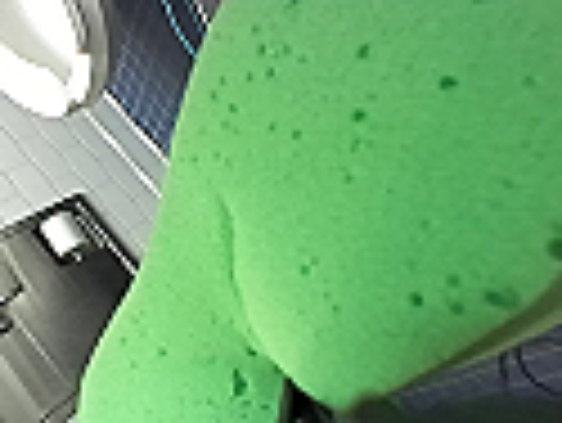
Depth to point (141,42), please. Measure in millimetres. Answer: 1002 millimetres
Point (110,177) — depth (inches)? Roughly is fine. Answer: 43 inches
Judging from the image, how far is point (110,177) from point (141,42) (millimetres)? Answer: 379 millimetres
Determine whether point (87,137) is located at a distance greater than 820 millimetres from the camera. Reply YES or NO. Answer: YES
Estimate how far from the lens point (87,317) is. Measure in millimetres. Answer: 897 millimetres
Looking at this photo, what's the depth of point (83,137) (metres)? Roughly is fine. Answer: 1.13 metres
